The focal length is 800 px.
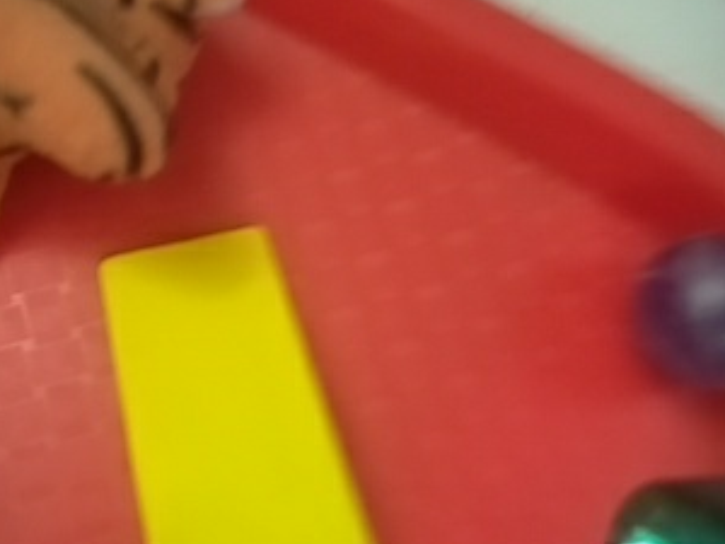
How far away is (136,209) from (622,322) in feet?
0.294

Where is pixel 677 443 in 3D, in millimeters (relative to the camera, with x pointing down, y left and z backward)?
(30, -56, -142)

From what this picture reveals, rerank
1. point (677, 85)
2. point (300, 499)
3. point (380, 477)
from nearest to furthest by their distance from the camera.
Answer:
point (300, 499) < point (380, 477) < point (677, 85)

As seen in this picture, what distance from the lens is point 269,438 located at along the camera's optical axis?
116 millimetres

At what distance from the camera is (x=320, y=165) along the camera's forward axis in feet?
0.483

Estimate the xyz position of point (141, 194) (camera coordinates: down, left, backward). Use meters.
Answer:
(-0.014, 0.039, -0.141)

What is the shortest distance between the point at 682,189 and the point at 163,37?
93 mm

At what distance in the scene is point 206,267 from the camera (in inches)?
5.27

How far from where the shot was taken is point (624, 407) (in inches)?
5.60

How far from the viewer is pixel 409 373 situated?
139 mm

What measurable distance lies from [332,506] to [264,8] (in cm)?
9.3

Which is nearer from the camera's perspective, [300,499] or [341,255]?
[300,499]

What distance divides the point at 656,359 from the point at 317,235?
6.4cm

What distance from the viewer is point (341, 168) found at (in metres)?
0.148

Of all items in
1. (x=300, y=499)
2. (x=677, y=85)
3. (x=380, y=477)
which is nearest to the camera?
(x=300, y=499)

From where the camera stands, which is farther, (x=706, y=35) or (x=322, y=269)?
(x=706, y=35)

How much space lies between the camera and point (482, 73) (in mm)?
145

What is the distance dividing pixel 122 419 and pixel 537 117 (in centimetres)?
9.0

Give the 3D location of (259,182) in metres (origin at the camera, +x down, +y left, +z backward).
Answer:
(-0.016, 0.018, -0.145)

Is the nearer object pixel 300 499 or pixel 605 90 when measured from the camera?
pixel 300 499

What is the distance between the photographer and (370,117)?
151 mm

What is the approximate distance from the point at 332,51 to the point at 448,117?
0.082 ft

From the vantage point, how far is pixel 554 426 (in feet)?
0.458
